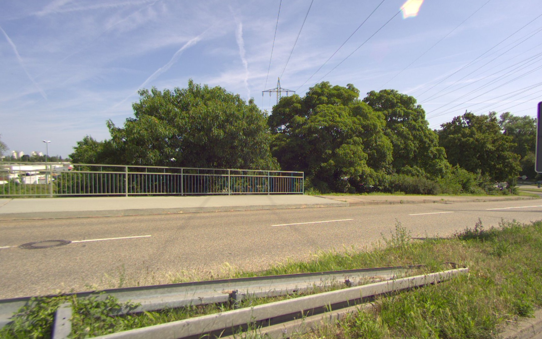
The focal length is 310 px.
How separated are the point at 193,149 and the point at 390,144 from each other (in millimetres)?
20961

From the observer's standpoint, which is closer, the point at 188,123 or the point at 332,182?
the point at 188,123

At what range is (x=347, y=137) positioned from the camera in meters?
24.9

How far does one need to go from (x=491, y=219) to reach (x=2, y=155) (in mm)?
79559

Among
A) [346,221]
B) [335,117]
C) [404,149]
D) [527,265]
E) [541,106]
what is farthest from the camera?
[404,149]

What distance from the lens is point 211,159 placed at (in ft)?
48.1

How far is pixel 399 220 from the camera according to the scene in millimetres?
10245

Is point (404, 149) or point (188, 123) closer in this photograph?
point (188, 123)

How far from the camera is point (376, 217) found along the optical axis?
10.9 metres

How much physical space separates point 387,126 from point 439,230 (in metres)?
23.5

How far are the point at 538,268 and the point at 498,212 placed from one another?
408 inches

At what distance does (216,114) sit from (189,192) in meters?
4.87

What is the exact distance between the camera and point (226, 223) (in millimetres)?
8901

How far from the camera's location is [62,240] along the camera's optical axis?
6366mm

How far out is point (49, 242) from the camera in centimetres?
606

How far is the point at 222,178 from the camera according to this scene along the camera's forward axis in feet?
51.0

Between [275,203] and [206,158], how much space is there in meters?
4.60

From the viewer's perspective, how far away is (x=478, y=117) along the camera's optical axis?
4217cm

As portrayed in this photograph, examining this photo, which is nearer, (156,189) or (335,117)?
(156,189)

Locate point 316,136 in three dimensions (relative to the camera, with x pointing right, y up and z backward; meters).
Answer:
(3.59, 2.47, -24.38)

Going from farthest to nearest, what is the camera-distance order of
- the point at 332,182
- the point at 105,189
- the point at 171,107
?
the point at 332,182 → the point at 171,107 → the point at 105,189

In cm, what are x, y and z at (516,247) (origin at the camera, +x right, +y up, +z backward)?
(470, -143, -599)

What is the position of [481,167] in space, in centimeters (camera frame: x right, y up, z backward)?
(2598, 24, -3870)
